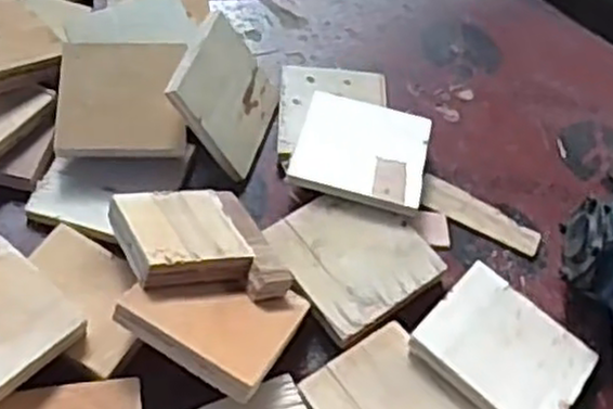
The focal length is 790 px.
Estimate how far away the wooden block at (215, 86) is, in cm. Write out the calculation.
Edges: (214, 11), (240, 182)
Physical size ≈ 12.7 cm
Size in pixels = sqrt((240 - 214)^2 + (182 - 11)^2) = 173 px
Distance = focal length * physical size / size in pixels = 790 * 12.7 / 173 = 58.0 cm
